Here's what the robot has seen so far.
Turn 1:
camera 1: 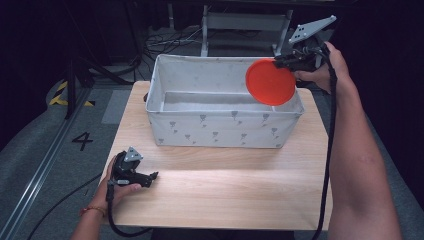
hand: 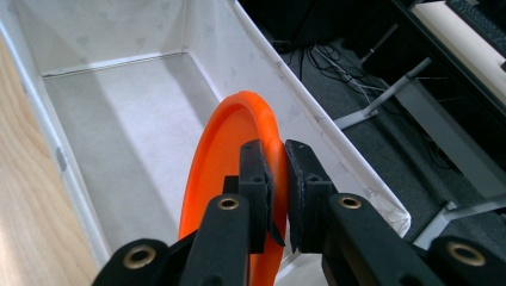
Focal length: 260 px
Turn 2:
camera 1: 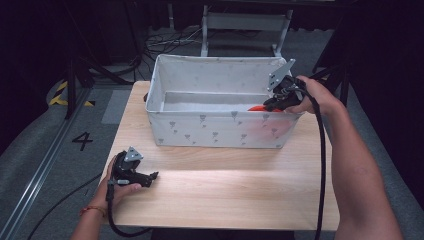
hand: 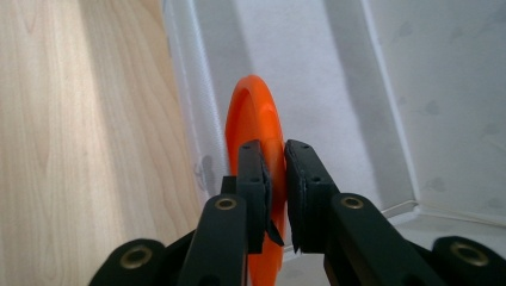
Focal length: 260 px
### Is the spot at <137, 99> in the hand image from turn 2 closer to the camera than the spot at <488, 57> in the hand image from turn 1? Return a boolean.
True

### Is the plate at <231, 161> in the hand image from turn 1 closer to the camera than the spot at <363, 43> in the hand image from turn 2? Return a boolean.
True

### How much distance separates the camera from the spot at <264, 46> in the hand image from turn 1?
~14 in

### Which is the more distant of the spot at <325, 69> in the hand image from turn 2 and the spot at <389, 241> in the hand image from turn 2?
The spot at <325, 69> in the hand image from turn 2

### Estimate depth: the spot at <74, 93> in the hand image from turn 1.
~16 in

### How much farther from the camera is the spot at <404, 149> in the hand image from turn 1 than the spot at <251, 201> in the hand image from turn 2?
64 in

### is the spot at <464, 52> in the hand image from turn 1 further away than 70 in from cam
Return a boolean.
False

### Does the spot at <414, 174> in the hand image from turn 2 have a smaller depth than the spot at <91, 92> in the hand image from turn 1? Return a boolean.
True

